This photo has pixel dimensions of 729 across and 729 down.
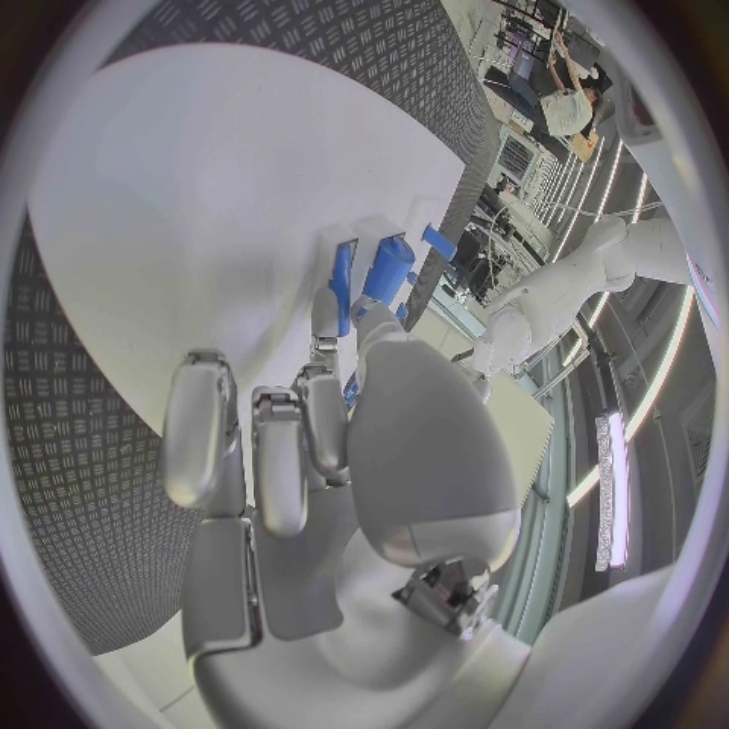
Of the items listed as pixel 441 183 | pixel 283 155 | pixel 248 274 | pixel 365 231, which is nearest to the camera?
pixel 283 155

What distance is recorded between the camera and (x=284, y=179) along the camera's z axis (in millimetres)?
69

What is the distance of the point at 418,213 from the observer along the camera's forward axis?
0.189 m

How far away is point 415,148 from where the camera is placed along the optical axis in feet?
0.399

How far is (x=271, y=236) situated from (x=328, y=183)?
38 millimetres

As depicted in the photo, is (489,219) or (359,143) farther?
(489,219)

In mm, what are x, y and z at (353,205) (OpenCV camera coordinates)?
(-2, -79, 112)

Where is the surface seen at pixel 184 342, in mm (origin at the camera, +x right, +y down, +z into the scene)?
(-74, -7, 69)

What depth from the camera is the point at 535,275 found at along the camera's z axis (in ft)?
0.943

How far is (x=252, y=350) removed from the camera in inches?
4.43

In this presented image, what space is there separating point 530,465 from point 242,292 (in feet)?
5.312

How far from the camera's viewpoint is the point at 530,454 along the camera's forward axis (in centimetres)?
101.0

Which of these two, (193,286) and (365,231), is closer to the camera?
(193,286)

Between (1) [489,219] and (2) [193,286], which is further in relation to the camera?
(1) [489,219]

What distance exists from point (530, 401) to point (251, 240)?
5.254 ft

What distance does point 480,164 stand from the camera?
0.961 feet

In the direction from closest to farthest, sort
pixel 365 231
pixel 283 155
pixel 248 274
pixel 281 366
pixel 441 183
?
pixel 283 155, pixel 248 274, pixel 365 231, pixel 281 366, pixel 441 183

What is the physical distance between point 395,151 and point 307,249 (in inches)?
3.34

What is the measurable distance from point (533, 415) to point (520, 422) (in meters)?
0.139

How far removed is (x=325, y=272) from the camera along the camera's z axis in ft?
0.382

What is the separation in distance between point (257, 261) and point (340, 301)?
0.056 metres

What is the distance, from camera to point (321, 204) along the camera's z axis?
0.305ft

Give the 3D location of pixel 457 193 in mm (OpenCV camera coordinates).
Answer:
(174, -235, 278)
